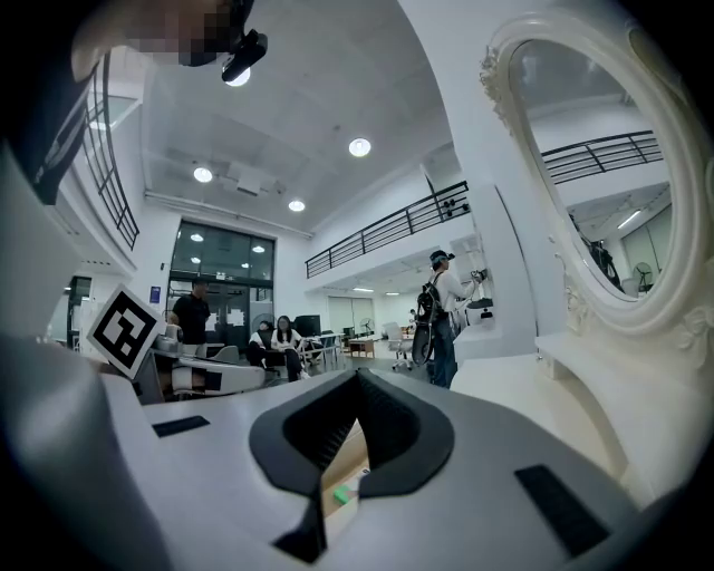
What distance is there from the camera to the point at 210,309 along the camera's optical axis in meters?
4.045

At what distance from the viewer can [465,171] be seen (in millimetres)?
2279

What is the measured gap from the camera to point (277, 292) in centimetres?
538.8

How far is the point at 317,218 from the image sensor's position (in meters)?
6.106

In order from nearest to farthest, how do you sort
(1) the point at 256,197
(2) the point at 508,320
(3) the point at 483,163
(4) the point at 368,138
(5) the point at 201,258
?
(2) the point at 508,320, (3) the point at 483,163, (4) the point at 368,138, (5) the point at 201,258, (1) the point at 256,197

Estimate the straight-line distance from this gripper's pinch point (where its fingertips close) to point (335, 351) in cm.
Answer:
451.2

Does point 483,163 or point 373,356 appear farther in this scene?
point 373,356

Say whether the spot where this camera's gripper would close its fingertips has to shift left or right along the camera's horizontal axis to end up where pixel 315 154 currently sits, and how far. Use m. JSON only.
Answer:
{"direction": "left", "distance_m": 1.095}

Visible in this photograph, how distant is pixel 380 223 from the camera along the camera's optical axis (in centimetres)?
447.7

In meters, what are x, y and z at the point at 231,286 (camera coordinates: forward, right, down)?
(4.618, -3.957, -0.005)

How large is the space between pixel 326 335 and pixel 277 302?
8.311ft

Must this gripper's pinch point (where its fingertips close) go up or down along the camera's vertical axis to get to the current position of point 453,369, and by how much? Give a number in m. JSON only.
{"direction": "down", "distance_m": 0.783}

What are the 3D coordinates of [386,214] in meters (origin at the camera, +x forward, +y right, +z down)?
(4.441, 0.815, -1.986)

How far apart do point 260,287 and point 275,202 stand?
2928mm

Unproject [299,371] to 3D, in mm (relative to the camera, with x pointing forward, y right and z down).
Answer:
(2104, -787, 1174)

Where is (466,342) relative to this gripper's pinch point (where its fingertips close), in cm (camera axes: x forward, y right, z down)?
(95.9, 80.1, 35.8)

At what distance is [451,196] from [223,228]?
22.177ft

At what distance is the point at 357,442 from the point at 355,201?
570.8 cm

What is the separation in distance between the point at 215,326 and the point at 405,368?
5.189m

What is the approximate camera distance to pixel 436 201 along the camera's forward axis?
3.558 metres

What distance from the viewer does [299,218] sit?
6.020 m

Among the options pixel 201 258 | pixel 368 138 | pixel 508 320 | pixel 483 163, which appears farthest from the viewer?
pixel 201 258

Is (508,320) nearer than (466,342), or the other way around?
(508,320)

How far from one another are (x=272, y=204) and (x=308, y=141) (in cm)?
260.2

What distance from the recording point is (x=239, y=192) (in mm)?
4271

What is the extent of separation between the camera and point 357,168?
13.948 ft

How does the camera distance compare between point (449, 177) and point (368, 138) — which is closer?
point (368, 138)
